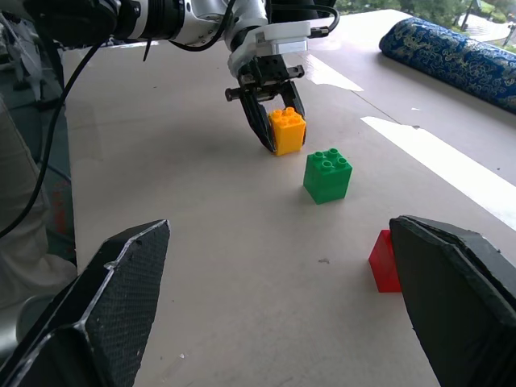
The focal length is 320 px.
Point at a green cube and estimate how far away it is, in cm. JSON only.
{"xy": [326, 171], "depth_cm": 28.1}
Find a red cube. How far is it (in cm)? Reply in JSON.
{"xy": [382, 262], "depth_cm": 22.9}
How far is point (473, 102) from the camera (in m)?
0.468
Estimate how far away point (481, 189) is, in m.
0.320
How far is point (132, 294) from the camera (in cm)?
7.3
